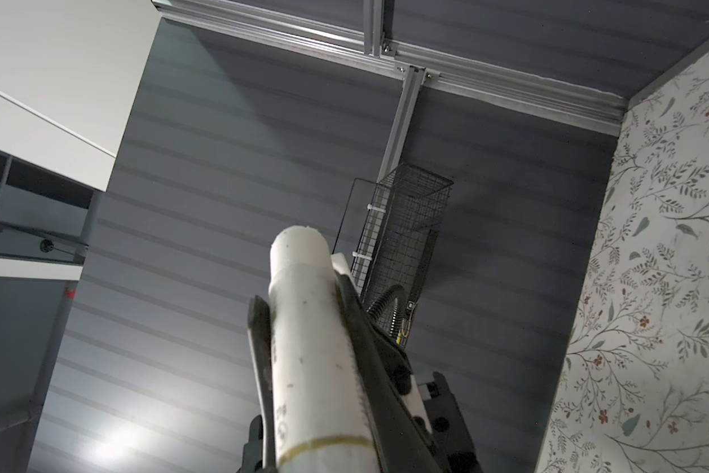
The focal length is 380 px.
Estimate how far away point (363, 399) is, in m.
0.099
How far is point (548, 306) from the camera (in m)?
0.710
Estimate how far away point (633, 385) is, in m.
0.460
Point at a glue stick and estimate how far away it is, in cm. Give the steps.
Location: (315, 381)
Opposite edges: (272, 392), (362, 387)
Apparent size = sqrt((362 - 272)**2 + (392 - 387)**2) = 90 px
True size ~ 2.4 cm
Depth = focal length * true size / apparent size = 380 * 2.4 / 90 = 10.1 cm
